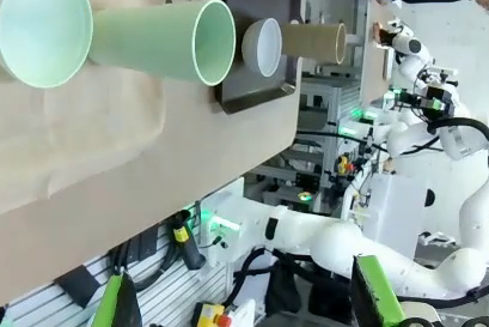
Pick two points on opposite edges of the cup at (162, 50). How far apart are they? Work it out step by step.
True size ~ 7.6 cm
Endpoints: (162, 5), (162, 76)
Apparent size = 76 - 5 = 71 px
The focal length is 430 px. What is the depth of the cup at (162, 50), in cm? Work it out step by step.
Distance from the camera = focal length * true size / apparent size = 430 * 7.6 / 71 = 46.0 cm
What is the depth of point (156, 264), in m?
1.024
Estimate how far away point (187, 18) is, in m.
0.430
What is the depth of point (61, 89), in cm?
50.5
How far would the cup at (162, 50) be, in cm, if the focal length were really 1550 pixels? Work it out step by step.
Distance from the camera = focal length * true size / apparent size = 1550 * 7.6 / 71 = 165.9 cm
